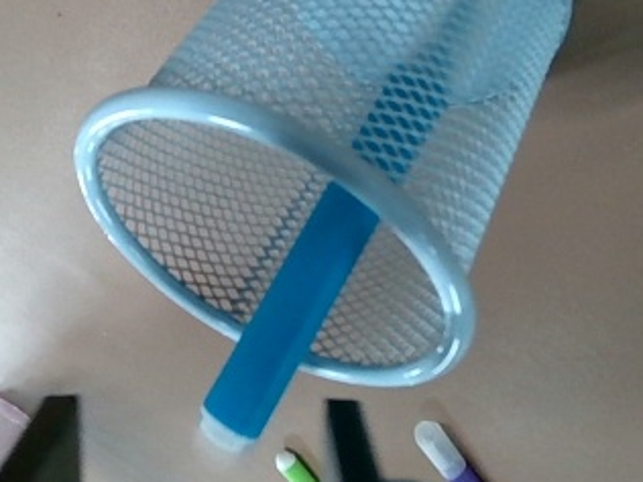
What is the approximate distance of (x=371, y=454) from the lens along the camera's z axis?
0.141 metres

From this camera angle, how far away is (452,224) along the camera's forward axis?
144 mm

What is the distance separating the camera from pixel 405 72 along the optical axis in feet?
0.475

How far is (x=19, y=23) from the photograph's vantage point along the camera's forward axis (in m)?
0.308

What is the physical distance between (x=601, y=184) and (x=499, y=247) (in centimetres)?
5.4

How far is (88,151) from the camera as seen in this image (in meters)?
0.157

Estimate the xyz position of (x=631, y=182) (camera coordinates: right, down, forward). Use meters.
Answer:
(0.090, -0.018, 0.237)

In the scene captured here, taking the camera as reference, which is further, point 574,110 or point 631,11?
point 574,110

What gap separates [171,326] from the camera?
0.509 metres

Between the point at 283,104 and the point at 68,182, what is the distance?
303 millimetres

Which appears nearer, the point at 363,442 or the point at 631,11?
the point at 363,442

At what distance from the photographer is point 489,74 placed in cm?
16.0

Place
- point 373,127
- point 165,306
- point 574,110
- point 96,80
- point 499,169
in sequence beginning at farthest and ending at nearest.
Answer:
point 165,306, point 96,80, point 574,110, point 499,169, point 373,127

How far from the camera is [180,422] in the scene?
67.9 centimetres

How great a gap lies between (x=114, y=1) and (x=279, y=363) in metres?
0.176

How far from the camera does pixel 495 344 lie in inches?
13.60

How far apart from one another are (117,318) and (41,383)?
330 millimetres

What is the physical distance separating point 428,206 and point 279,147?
0.097 ft

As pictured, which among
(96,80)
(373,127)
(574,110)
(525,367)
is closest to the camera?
(373,127)

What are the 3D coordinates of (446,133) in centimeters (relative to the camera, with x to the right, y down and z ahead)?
(2.3, -2.0, 14.7)

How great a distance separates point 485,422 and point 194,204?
0.859ft

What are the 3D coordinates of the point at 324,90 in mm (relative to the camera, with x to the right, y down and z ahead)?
(0, -26, 136)

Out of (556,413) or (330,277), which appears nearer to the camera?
(330,277)
